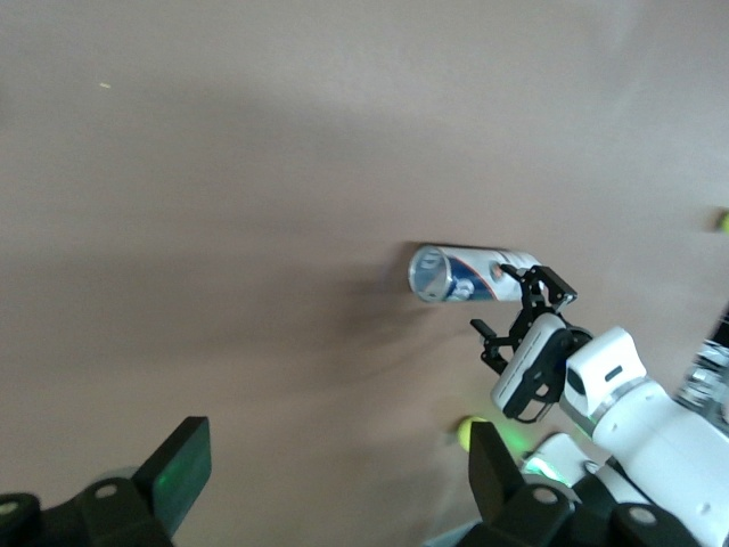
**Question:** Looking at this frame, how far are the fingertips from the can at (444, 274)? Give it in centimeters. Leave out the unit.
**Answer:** 42.6

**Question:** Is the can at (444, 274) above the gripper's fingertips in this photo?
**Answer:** yes

